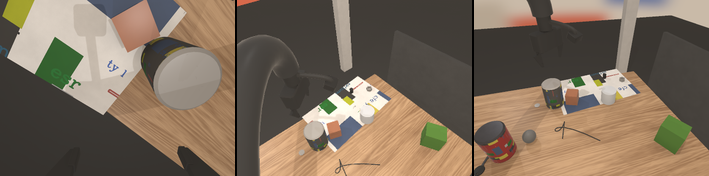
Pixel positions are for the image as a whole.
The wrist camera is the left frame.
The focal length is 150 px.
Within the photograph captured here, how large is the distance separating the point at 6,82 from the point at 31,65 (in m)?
1.184

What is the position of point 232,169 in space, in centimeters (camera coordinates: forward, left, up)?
(37.9, -28.0, -20.1)

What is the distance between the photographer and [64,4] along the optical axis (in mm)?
233

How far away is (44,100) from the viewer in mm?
1280

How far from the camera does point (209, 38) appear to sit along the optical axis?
0.833 feet

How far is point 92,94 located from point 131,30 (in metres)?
0.143

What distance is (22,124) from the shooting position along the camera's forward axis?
4.514ft

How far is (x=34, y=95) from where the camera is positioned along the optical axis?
1.259 meters

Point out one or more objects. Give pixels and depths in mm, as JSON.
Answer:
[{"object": "can", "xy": [180, 72], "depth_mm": 162}, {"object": "block", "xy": [136, 26], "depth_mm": 201}]

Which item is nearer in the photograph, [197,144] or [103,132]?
[197,144]

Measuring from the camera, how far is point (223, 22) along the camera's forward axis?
0.801ft

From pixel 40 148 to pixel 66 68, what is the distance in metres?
1.510

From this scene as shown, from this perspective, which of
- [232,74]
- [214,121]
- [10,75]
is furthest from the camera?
[10,75]

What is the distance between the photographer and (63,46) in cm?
25.8

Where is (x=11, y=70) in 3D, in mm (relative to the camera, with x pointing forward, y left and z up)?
(1174, 803, 135)

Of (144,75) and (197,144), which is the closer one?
(144,75)

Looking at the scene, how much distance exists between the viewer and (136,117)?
316mm

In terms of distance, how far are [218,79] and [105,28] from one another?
0.174 m
